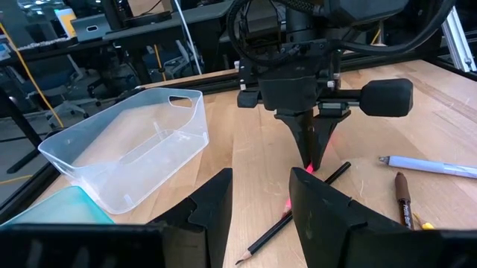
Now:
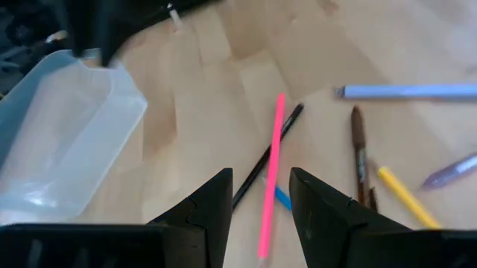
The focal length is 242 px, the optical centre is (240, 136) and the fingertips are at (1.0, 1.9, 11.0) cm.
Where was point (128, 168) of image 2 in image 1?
[180, 185]
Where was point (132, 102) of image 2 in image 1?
[200, 135]
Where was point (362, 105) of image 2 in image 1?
[405, 173]
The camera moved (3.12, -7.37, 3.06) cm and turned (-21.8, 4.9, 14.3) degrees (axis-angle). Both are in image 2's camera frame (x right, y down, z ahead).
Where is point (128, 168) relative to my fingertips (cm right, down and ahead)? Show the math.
Same point in image 1: (180, 185)
Lens distortion: small
With the camera's turn undone = (180, 185) rotated by (21.8, -4.9, -14.3) degrees = (161, 109)
Disparity in y = 109 - 168 = -59 px
Pixels from centre = 109 - 136 = -27 px
Depth = (focal length * move down - pixels from centre * move ahead) / disparity = (242 * (-7.37) - (-27) * 3.06) / (-59) = (-1783.54 - (-82.62)) / (-59) = -1700.92 / (-59) = 28.8 cm
Right of the camera = (x - centre x) * depth / focal length = (128 - 240) * 28.8 / 242 = -13.3 cm
Down from the camera = (y - centre y) * depth / focal length = (168 - 136) * 28.8 / 242 = 3.8 cm
From the fingertips = (right, down, depth) - fingertips = (-13.3, 3.8, 28.8) - (1.0, 1.9, 11.0) = (-14.3, 1.9, 17.8) cm
Is that point where the fingertips would close? no
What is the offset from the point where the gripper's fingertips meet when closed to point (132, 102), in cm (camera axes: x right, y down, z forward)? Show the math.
Same point in image 1: (200, 135)
Lens distortion: small
With the camera's turn undone = (200, 135) rotated by (21.8, -4.9, -14.3) degrees = (164, 52)
Disparity in y = 52 - 102 = -50 px
Pixels from centre = 52 - 136 = -84 px
Depth = (focal length * move down - pixels from centre * move ahead) / disparity = (242 * (-7.37) - (-84) * 3.06) / (-50) = (-1783.54 - (-257.04)) / (-50) = -1526.5 / (-50) = 30.5 cm
Right of the camera = (x - centre x) * depth / focal length = (132 - 240) * 30.5 / 242 = -13.6 cm
Down from the camera = (y - centre y) * depth / focal length = (102 - 136) * 30.5 / 242 = -4.3 cm
From the fingertips = (right, down, depth) - fingertips = (-13.6, -4.3, 30.5) - (1.0, 1.9, 11.0) = (-14.6, -6.2, 19.5) cm
Is that point where the fingertips would close? no
